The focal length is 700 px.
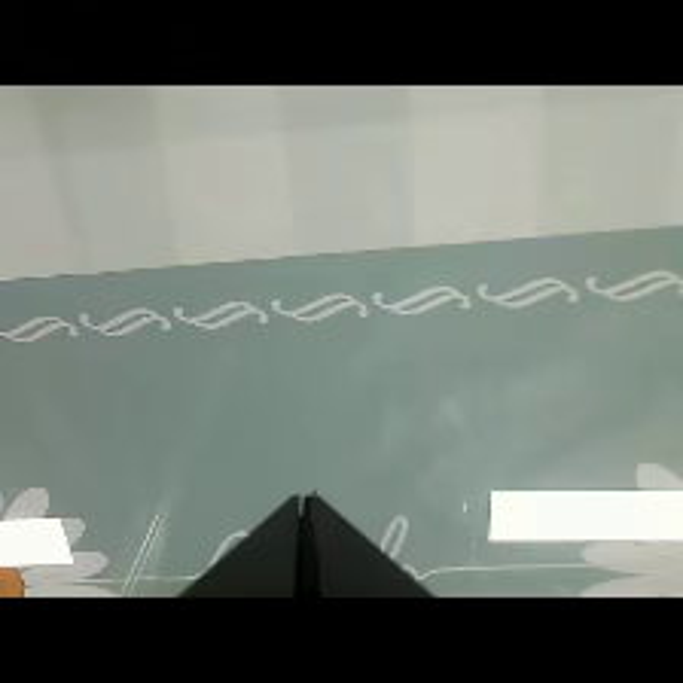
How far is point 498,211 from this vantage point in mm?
244

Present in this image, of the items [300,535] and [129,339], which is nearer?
[300,535]

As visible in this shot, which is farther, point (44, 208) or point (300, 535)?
point (44, 208)

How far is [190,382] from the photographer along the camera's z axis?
0.927ft

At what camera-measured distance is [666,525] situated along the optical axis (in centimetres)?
29.8

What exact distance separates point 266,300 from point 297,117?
6.7 centimetres

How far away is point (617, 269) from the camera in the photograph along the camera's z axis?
9.88 inches

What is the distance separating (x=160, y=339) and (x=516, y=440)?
0.488ft

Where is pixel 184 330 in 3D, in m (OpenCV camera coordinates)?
(-0.044, -0.019, 0.273)

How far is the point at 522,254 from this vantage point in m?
0.251

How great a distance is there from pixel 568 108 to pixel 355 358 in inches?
4.44

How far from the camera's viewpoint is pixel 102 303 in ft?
0.884

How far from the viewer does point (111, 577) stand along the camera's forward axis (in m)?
0.330

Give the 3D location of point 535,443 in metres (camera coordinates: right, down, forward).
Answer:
(0.097, 0.026, 0.283)

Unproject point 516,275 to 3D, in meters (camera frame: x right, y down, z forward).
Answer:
(0.080, -0.038, 0.254)

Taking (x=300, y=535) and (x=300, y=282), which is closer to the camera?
(x=300, y=535)

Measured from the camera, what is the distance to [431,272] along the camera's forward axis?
0.256 m

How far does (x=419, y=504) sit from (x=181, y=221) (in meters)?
0.153

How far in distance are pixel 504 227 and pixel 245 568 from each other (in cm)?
16.2

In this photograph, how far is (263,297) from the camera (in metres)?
0.264
